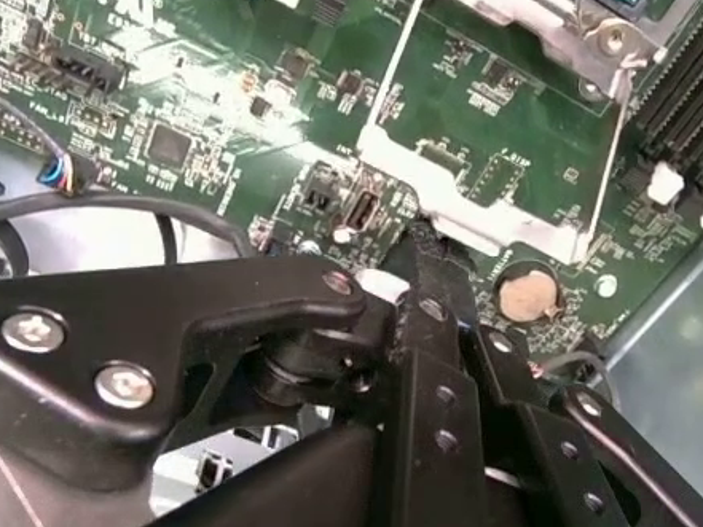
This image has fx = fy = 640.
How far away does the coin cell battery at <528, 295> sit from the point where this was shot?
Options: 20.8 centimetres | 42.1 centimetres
20.8 centimetres

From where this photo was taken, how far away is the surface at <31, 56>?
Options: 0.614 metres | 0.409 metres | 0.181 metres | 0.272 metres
0.181 metres

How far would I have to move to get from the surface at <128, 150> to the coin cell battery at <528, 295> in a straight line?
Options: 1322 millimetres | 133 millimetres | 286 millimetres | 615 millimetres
133 millimetres

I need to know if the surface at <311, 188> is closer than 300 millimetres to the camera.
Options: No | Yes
Yes

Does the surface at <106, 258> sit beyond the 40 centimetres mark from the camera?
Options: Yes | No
No

